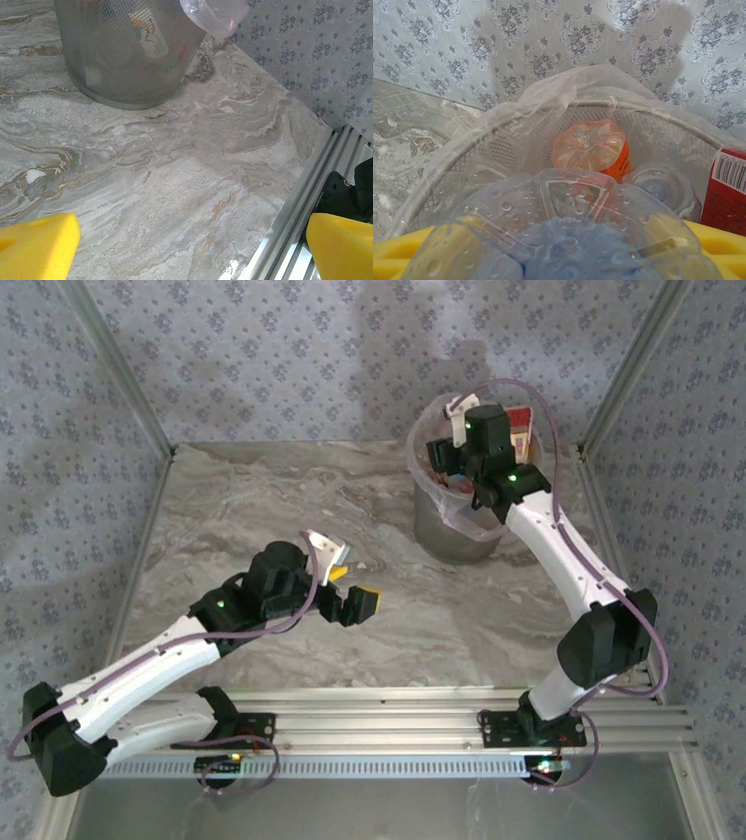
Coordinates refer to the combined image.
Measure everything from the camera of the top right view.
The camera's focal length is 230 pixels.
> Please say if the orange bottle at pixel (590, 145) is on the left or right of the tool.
right
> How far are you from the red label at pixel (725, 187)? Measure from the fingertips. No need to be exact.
about 109 mm
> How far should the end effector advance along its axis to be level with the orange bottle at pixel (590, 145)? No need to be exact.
about 91 mm
